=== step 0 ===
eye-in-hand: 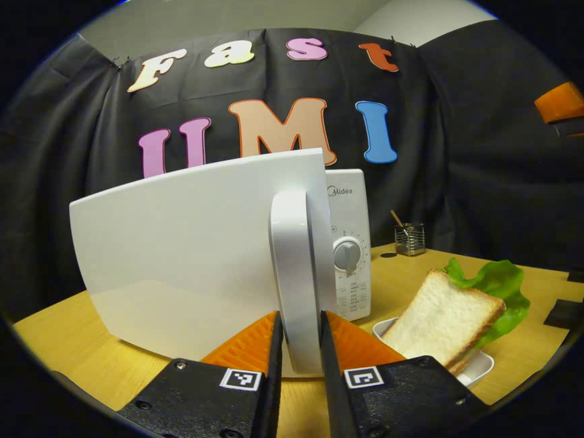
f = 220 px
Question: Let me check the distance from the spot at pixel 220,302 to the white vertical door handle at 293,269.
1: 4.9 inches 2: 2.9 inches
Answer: 2

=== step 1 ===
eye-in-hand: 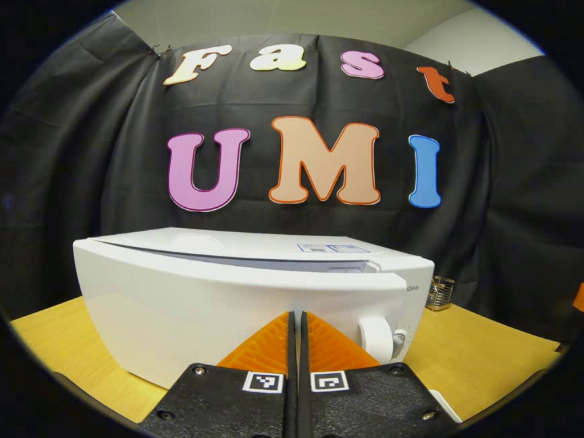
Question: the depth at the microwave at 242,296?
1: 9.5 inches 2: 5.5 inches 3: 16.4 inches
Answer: 2

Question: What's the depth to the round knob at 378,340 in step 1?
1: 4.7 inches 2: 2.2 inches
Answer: 1

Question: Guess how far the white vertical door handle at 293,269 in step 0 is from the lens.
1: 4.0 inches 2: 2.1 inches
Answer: 1

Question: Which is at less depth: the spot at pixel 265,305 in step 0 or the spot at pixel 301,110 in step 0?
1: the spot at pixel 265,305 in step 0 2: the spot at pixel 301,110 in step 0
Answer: 1

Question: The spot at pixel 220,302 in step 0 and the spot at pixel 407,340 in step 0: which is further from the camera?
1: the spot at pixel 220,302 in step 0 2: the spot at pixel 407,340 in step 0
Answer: 2

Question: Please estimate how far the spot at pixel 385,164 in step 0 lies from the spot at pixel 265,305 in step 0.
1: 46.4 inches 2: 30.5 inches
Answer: 2

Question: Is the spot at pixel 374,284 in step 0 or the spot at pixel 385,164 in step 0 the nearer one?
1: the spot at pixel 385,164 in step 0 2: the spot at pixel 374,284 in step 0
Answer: 2

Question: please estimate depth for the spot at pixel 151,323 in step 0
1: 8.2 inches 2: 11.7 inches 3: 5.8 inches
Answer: 3

